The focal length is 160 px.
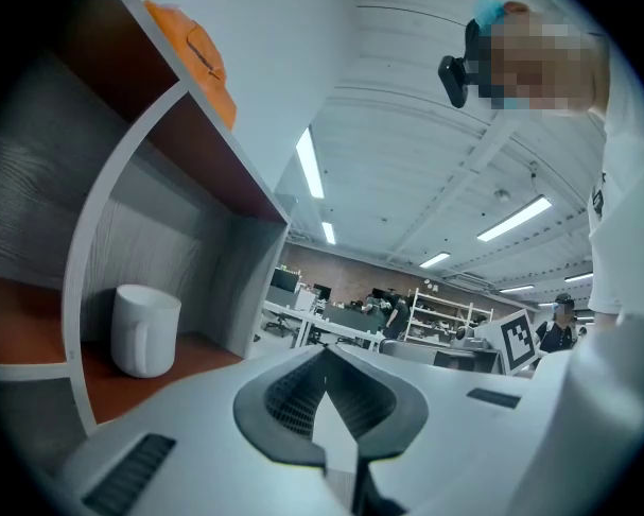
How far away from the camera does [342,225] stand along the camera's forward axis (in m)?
4.08

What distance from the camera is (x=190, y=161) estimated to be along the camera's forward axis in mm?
162

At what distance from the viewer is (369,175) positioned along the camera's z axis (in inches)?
86.78

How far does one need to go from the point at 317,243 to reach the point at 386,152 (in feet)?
11.37

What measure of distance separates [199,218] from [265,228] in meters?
0.12

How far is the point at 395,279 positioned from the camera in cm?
459.5

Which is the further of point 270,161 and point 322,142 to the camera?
point 322,142

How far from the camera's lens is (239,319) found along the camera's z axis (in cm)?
27.8

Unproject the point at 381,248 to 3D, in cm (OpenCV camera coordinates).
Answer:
(174.5, -27.1, 452.4)

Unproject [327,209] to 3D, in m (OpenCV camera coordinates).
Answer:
(0.119, -1.117, 3.609)

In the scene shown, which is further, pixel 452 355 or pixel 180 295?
pixel 180 295

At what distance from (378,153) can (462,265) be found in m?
3.96

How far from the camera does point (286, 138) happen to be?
0.42 m

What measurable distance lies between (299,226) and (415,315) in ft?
14.07

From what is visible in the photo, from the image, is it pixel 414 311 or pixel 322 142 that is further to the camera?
pixel 414 311

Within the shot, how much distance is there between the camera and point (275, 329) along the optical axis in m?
3.32

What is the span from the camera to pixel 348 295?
4.60 metres

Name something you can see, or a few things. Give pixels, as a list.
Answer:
- cup (144, 329)
